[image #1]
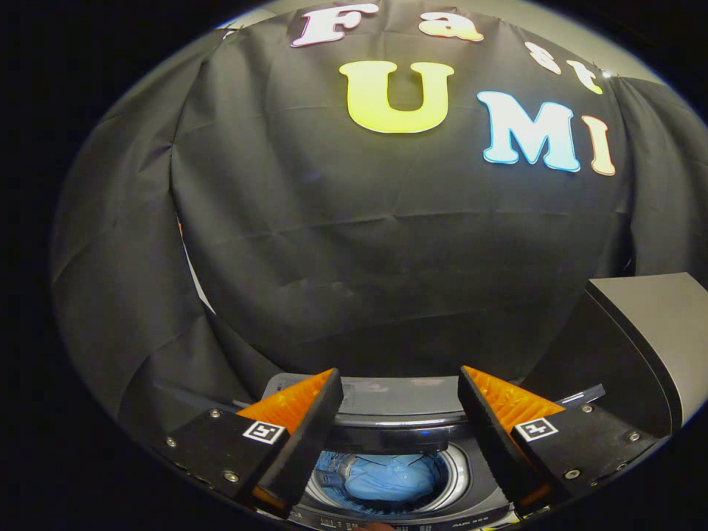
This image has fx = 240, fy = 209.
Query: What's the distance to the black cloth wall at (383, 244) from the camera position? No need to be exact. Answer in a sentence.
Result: From where the picture was taken, the black cloth wall at (383, 244) is about 64 cm away.
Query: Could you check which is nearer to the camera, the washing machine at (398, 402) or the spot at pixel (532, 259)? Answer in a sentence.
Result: Between the washing machine at (398, 402) and the spot at pixel (532, 259), the one closer to the camera is the washing machine at (398, 402).
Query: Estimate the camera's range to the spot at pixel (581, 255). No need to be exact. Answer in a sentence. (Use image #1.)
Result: The spot at pixel (581, 255) is at a depth of 60 cm.
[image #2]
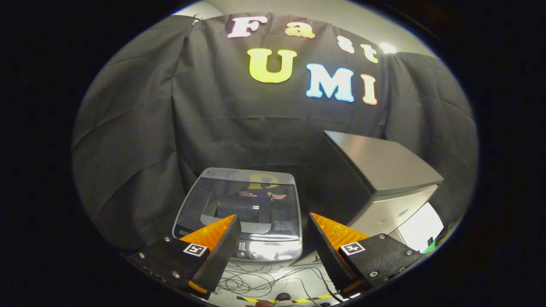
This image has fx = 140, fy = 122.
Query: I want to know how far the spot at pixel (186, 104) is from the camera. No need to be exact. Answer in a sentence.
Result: In camera coordinates, the spot at pixel (186, 104) has a depth of 63 cm.
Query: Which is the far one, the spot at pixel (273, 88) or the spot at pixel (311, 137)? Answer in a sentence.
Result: Given the spot at pixel (273, 88) and the spot at pixel (311, 137), the farther one from the lens is the spot at pixel (311, 137).
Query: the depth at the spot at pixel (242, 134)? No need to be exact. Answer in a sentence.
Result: The estimated depth of the spot at pixel (242, 134) from the camera is 85 cm.
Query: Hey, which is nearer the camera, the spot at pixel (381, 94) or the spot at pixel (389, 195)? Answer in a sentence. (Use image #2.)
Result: Of the spot at pixel (381, 94) and the spot at pixel (389, 195), the shallower in depth is the spot at pixel (389, 195).
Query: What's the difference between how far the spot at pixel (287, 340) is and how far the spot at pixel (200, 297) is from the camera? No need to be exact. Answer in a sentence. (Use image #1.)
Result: The front-to-back separation from the spot at pixel (200, 297) back to the spot at pixel (287, 340) is 14 cm.
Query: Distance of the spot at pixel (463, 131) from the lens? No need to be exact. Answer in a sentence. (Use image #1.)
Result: By my estimate, the spot at pixel (463, 131) is 52 cm from the camera.
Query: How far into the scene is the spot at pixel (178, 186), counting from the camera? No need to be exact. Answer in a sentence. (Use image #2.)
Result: The camera sees the spot at pixel (178, 186) at a depth of 71 cm.
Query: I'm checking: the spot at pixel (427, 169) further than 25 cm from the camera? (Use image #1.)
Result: yes
